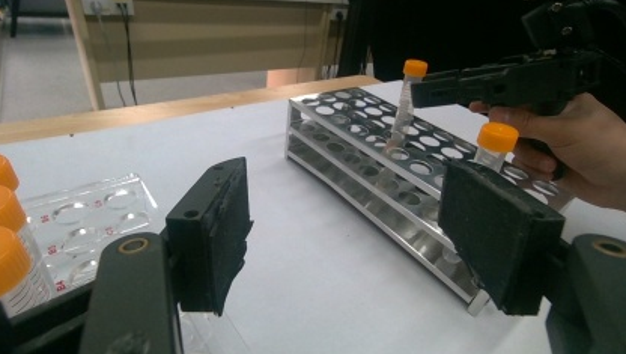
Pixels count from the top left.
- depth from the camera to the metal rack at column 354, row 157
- Maybe 308 millimetres.
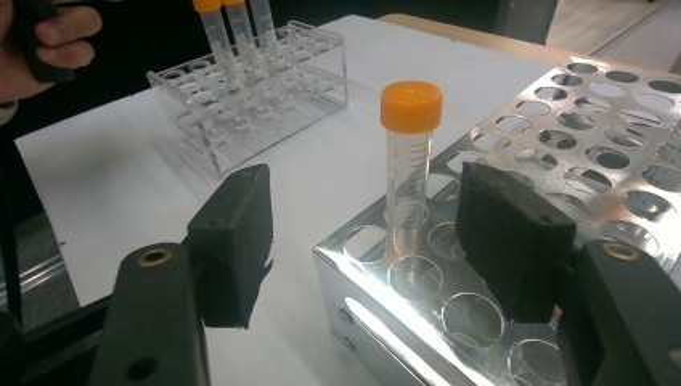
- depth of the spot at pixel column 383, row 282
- Maybe 129 millimetres.
